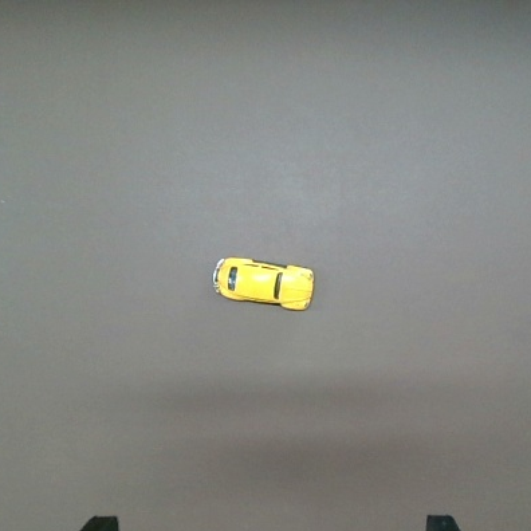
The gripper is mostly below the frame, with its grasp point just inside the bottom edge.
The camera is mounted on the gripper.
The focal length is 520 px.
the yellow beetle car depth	56.2 centimetres.
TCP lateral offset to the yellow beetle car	5.8 centimetres left.
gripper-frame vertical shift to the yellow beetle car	7.7 centimetres up.
